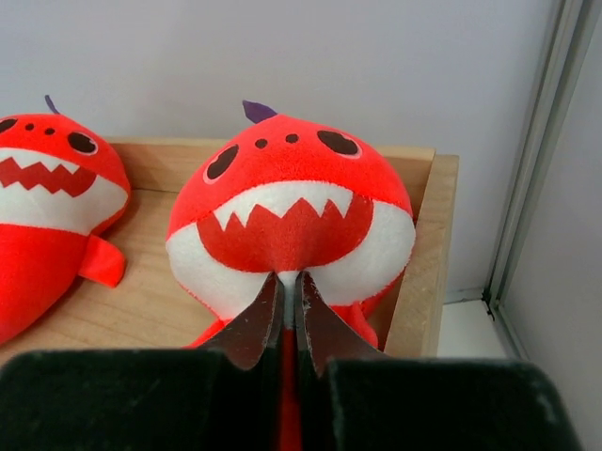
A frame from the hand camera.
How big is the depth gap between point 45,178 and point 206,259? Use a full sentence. The front-to-back separation from point 206,259 back to point 45,178 is 10.2 centimeters.
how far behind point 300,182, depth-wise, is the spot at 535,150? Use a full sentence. The spot at 535,150 is more remote from the camera than point 300,182 by 31.9 centimeters.
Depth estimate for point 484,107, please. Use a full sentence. Measured from the camera, point 484,107 is 44.4 centimeters away.
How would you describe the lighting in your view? Fairly even, with no harsh glare
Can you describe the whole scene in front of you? Two red and white plush toys with cartoon shark faces are in a light wooden box, one near the middle and one cut off at the left edge. My dark gripper fingers reach in from the bottom, in front of the middle toy. Behind the box is a plain, pale wall, with a metallic vertical strip on the right.
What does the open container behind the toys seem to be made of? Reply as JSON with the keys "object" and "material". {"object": "open container", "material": "wood"}
